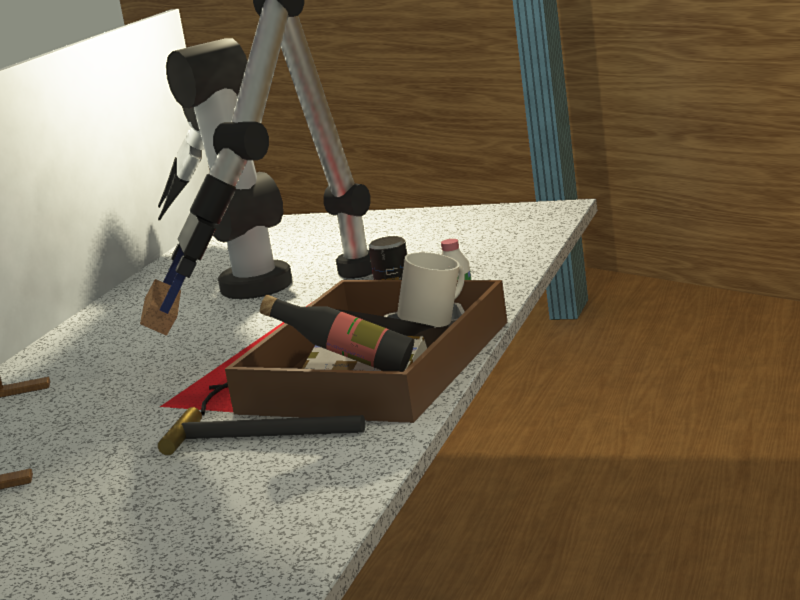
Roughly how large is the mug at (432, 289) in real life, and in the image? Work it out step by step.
Physical size: about 9.1 cm
Opposite edges: (401, 283), (458, 294)
Size in the image = sqrt((458 - 401)^2 + (294 - 283)^2) = 58 px
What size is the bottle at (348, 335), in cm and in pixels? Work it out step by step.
Physical size: about 23.8 cm
Opposite edges: (261, 303), (409, 359)
Size in the image = sqrt((409 - 261)^2 + (359 - 303)^2) = 158 px
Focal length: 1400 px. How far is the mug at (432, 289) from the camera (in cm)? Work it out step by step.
Depth = focal length * physical size / size in the image = 1400 * 9.1 / 58 = 219.7 cm
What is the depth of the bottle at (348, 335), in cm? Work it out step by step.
Depth = focal length * physical size / size in the image = 1400 * 23.8 / 158 = 210.9 cm
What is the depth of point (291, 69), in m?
2.519
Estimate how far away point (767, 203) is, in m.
4.457
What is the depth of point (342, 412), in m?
2.031
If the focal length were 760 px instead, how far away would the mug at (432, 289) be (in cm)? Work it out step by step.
Depth = focal length * physical size / size in the image = 760 * 9.1 / 58 = 119.2 cm
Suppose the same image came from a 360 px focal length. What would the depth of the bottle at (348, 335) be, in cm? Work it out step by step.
Depth = focal length * physical size / size in the image = 360 * 23.8 / 158 = 54.2 cm
